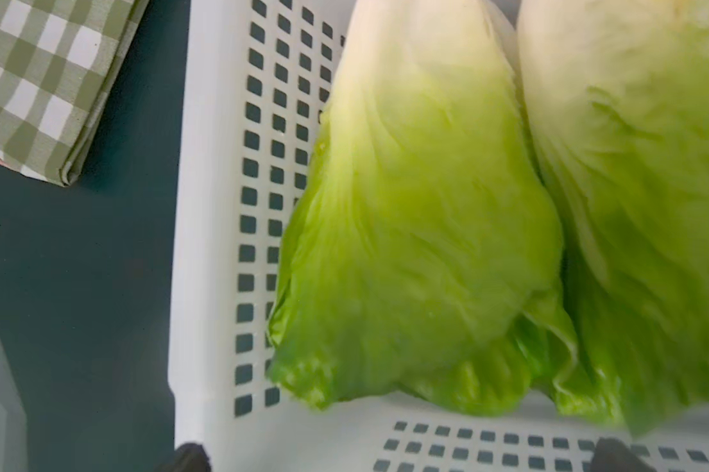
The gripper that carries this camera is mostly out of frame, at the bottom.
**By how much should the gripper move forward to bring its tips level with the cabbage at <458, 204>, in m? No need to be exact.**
About 0.05 m.

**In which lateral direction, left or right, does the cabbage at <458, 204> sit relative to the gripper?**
Right.

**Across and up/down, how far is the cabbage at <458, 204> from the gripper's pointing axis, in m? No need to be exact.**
Right: 0.02 m, up: 0.04 m.

